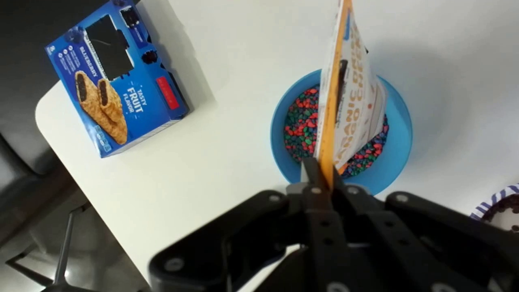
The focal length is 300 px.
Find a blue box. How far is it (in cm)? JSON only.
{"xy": [119, 83], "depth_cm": 46.1}
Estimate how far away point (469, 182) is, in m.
0.414
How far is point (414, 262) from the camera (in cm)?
7.8
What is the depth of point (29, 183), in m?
0.934
